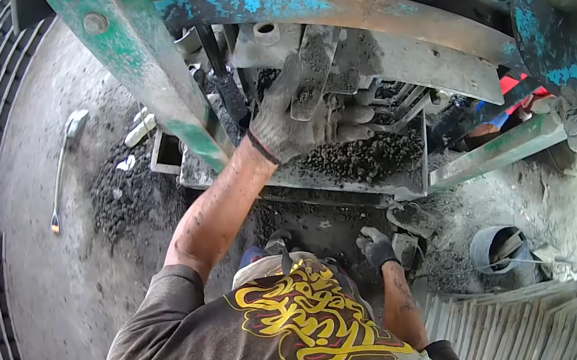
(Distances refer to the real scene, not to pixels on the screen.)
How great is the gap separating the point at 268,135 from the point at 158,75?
16.8 cm

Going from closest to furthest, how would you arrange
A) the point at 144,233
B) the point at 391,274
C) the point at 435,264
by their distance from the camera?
the point at 391,274
the point at 435,264
the point at 144,233

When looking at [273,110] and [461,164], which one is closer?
[273,110]

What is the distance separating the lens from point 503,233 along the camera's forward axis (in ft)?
3.461

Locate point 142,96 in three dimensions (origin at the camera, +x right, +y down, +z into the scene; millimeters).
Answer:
(-210, -115, 315)

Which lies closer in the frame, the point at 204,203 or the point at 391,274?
the point at 204,203

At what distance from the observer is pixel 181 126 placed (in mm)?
430

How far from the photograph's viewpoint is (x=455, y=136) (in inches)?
33.39

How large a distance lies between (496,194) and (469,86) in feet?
4.805

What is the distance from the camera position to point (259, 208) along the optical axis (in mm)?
1418

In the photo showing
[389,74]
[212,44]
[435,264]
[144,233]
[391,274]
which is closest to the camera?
[389,74]

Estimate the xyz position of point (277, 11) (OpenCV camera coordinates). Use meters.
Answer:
(-0.022, -0.238, 0.313)

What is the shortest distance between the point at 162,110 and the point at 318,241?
117.0 centimetres

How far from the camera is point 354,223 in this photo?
1.402 metres

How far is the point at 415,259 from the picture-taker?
1262mm

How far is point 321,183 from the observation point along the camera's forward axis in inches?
30.08

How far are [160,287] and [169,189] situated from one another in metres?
1.285

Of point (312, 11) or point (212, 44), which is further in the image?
point (212, 44)

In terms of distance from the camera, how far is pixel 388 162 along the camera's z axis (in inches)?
30.72

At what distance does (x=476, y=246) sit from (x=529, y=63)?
51.72 inches

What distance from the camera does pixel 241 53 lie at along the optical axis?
35.9cm

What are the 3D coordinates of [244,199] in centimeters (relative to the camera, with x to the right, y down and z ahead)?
(-6.5, 2.9, 38.0)

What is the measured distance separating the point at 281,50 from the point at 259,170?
0.182m
